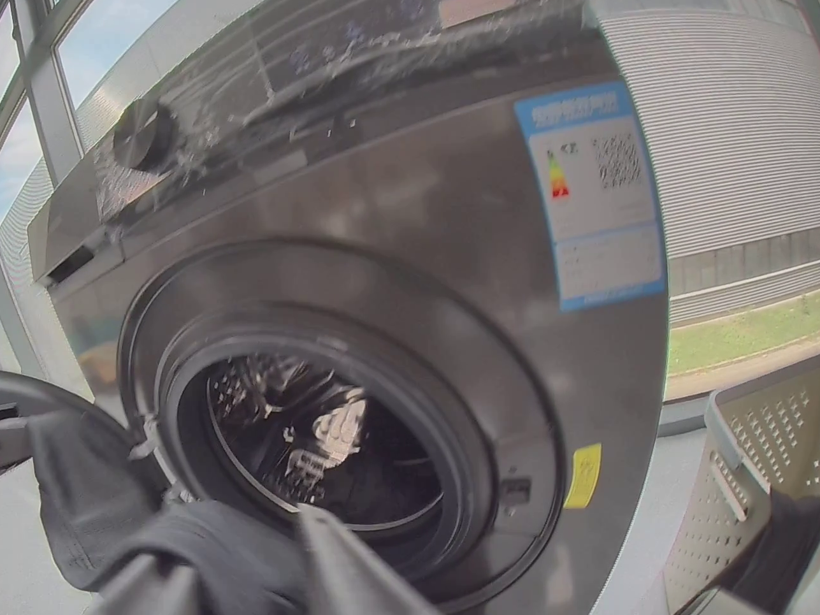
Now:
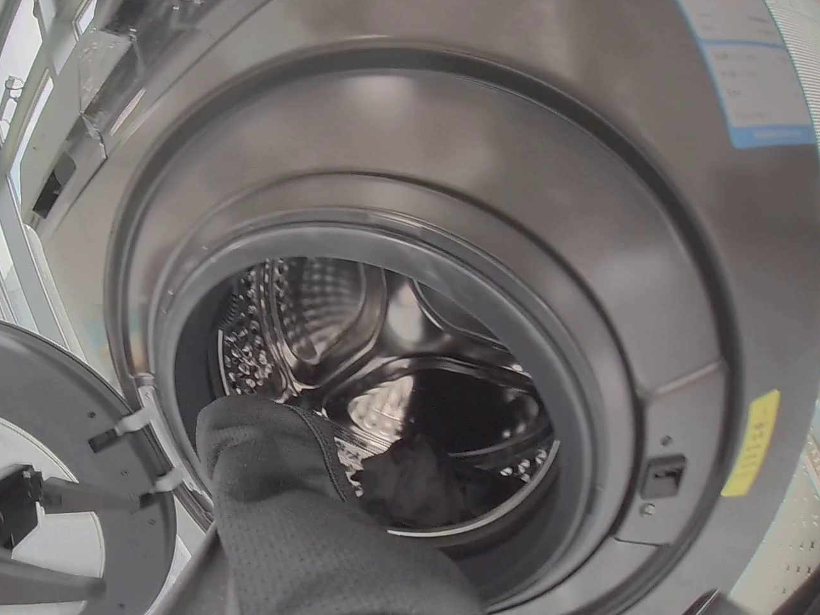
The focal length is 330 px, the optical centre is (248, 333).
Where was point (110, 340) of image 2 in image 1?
[121, 387]
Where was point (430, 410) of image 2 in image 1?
[379, 428]
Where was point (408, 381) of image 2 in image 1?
[362, 404]
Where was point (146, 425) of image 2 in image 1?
[150, 453]
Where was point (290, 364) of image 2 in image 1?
[261, 390]
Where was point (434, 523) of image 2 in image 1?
[381, 519]
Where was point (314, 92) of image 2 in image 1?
[282, 258]
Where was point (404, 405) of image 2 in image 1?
[360, 421]
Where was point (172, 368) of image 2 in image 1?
[175, 414]
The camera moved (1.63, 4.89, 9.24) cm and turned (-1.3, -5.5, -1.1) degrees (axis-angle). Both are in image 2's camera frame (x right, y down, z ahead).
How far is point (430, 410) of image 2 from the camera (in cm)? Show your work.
Same point in image 1: (379, 428)
Lens distortion: too large to triangulate
Estimated depth ≈ 44.7 cm
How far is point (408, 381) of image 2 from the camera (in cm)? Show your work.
Same point in image 1: (362, 404)
Lens distortion: too large to triangulate
Estimated depth ≈ 44.9 cm
